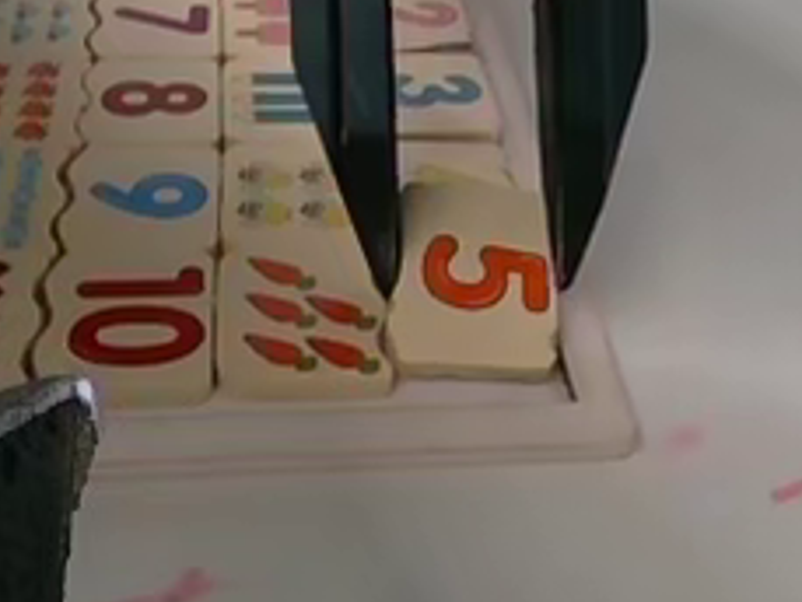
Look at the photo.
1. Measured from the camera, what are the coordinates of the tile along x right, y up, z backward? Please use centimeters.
(0.7, 0.9, -24.2)
